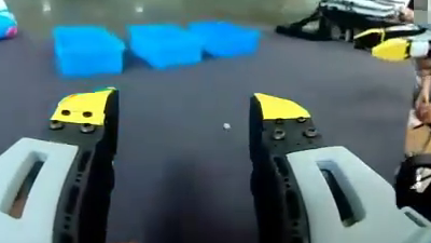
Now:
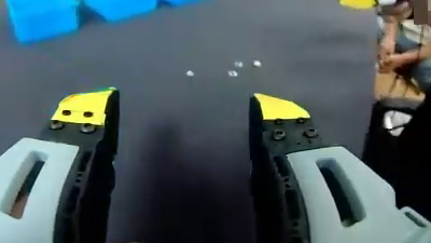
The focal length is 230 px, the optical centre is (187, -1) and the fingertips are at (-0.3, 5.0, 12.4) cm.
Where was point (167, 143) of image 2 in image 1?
[191, 180]
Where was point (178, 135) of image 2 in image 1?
[204, 176]
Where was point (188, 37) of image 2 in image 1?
[229, 90]
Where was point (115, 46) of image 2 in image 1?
[158, 93]
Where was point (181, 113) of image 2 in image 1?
[209, 157]
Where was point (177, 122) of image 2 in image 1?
[204, 164]
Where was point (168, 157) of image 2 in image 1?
[191, 192]
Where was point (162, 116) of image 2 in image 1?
[189, 156]
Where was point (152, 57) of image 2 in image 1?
[192, 107]
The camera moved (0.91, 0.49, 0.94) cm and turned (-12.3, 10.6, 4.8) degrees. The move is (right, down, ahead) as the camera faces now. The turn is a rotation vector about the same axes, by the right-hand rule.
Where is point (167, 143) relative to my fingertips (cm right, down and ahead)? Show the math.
In image 1: (191, 180)
Lens distortion: too large to triangulate
Depth ≈ 16.0 cm
Right of the camera ≈ -1.7 cm
Down from the camera ≈ 11.7 cm
Offset = (right, down, depth) - fingertips = (-1.7, 11.7, 16.0) - (-0.3, 5.0, 12.4) = (-1.4, 6.7, 3.6) cm
Between the fingers? no
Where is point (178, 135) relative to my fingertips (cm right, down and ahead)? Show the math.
In image 1: (204, 176)
Lens distortion: too large to triangulate
Depth ≈ 16.8 cm
Right of the camera ≈ -0.8 cm
Down from the camera ≈ 11.4 cm
Offset = (right, down, depth) - fingertips = (-0.8, 11.4, 16.8) - (-0.3, 5.0, 12.4) = (-0.5, 6.4, 4.4) cm
Between the fingers? no
